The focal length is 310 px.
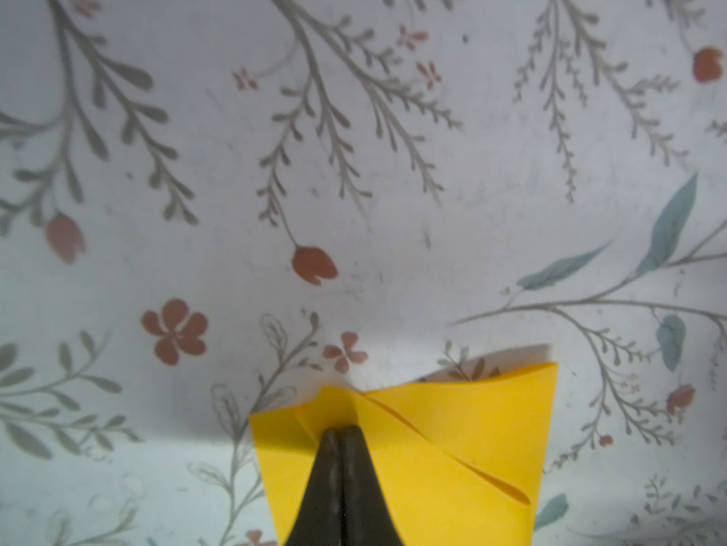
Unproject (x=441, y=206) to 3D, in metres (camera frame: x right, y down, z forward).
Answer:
(0.020, -0.016, 0.080)

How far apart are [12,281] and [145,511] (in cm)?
7.4

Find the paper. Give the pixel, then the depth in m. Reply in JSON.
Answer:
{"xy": [429, 449], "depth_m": 0.103}

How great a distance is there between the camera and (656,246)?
97mm

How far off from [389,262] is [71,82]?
0.08m

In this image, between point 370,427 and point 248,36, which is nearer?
point 248,36

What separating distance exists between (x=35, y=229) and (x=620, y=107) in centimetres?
14.3

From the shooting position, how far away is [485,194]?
0.08m

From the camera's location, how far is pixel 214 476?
0.09 meters

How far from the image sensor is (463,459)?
10.8 centimetres

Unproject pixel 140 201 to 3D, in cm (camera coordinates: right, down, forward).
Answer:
(-5.1, -1.5, 6.6)

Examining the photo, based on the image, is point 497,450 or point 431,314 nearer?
point 431,314

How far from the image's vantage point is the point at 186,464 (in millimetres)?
89

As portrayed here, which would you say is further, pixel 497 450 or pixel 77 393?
pixel 497 450

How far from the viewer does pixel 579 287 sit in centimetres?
9.6

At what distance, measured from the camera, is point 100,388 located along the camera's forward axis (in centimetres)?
7.7

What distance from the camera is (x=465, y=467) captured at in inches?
4.29

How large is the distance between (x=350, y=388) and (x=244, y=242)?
0.165 ft
